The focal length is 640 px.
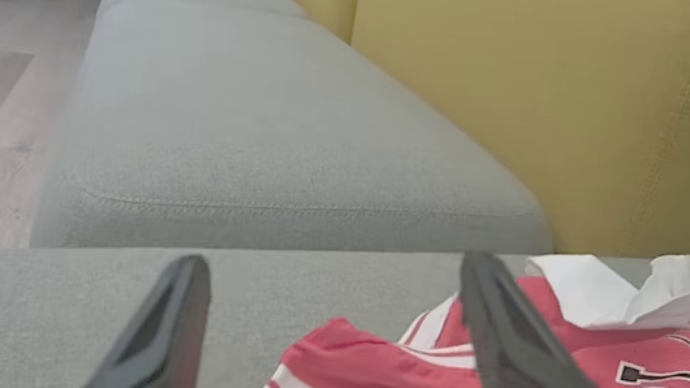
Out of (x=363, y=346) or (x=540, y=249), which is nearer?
(x=363, y=346)

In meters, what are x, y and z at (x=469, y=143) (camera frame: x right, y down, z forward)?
(0.171, -0.068, 0.886)

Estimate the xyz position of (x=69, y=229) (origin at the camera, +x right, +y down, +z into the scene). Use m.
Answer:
(-0.255, 0.033, 0.582)

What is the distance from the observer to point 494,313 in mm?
89

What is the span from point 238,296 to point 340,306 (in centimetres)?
6.3

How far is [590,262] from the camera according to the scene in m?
0.38

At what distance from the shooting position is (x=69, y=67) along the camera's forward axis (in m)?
2.13

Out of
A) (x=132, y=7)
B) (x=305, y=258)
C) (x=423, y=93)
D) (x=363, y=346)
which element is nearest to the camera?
(x=363, y=346)

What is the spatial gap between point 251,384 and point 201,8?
125.4 centimetres

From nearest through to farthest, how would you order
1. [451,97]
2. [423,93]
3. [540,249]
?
[540,249] → [451,97] → [423,93]

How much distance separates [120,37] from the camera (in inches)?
42.96

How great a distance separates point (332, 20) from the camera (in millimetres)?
1776

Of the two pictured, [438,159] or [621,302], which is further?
[438,159]

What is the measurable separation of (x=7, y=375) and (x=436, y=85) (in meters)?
0.97

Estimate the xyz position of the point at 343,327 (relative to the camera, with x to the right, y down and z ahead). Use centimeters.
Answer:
(-0.1, 6.4, 30.1)

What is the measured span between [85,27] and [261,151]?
7.782 feet

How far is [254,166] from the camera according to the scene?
2.142 feet

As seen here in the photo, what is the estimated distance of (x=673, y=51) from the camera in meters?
0.66

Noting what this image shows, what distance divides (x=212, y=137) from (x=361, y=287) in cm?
32.6

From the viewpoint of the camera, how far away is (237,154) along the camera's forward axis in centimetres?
66.8

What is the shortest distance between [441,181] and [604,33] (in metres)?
0.26

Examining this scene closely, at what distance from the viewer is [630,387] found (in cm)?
31.0
